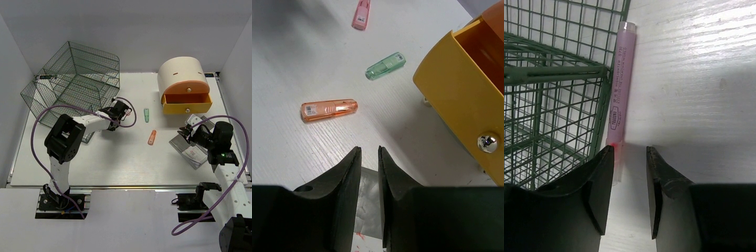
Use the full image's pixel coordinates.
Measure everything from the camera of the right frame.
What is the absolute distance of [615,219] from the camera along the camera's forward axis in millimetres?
185

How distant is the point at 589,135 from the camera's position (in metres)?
0.171

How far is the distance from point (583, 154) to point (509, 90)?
3.88 inches

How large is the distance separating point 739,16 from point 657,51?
0.048 m

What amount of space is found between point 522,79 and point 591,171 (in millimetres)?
48

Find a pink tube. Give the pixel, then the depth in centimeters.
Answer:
(620, 86), 14.3 centimeters

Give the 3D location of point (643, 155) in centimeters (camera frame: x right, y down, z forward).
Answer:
(1.0, 2.2, 15.5)

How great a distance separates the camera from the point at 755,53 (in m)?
0.107

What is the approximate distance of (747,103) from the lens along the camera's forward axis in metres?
0.115

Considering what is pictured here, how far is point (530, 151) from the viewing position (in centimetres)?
20.7

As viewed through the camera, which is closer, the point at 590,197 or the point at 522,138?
the point at 590,197

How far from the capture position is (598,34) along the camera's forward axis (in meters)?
0.144

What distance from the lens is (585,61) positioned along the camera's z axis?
14.0 cm

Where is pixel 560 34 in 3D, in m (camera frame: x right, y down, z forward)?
(-0.053, -0.070, 0.157)

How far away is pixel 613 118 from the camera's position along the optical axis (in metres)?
0.150

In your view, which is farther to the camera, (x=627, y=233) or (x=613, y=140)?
(x=627, y=233)

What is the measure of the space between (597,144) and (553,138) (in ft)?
0.154

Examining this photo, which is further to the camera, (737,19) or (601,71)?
(601,71)
